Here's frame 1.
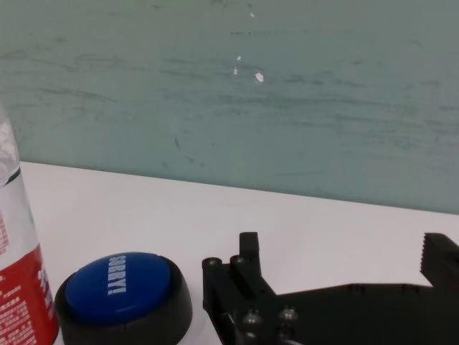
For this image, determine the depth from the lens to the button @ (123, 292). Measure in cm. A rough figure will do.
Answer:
26
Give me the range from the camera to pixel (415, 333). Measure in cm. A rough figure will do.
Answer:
10
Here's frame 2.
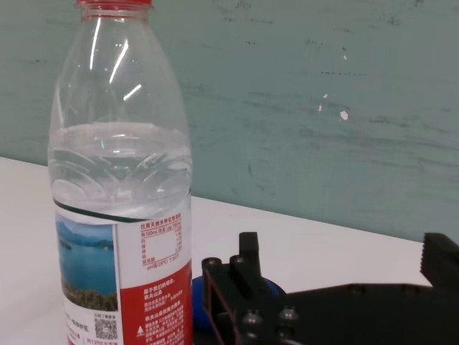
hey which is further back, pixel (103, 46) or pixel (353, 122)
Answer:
pixel (353, 122)
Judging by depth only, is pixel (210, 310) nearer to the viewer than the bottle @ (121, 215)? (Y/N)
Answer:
Y
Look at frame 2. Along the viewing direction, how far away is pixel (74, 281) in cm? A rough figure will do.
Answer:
19
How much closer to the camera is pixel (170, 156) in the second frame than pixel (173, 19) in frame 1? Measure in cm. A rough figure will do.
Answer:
26
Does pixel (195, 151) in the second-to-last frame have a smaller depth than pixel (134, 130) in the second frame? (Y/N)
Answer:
N
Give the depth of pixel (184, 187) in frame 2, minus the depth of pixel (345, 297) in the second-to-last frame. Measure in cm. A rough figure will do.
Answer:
8
